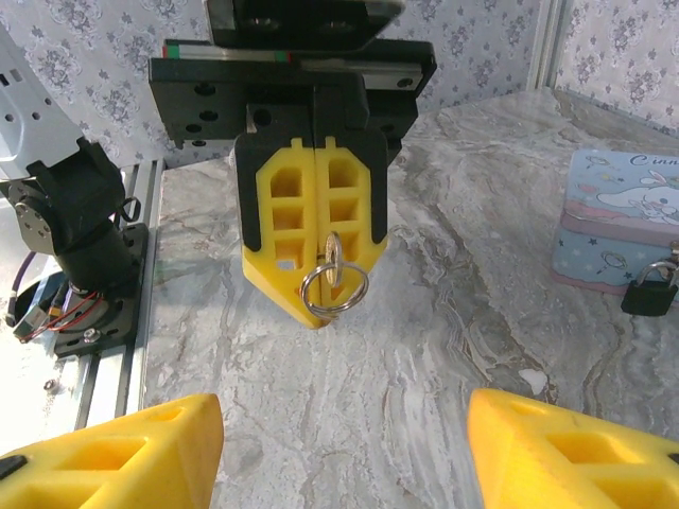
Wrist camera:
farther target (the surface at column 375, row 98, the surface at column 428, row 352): The surface at column 428, row 352
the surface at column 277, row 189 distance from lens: 142 millimetres
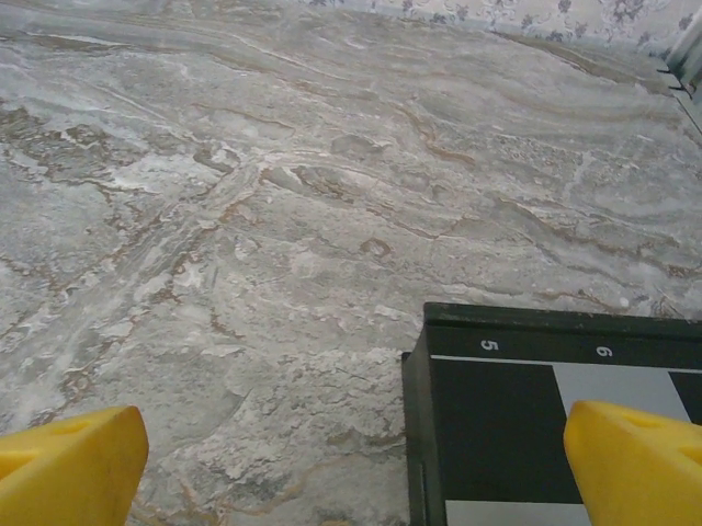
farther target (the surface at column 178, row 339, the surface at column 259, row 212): The surface at column 259, row 212
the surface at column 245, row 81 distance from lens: 288 millimetres
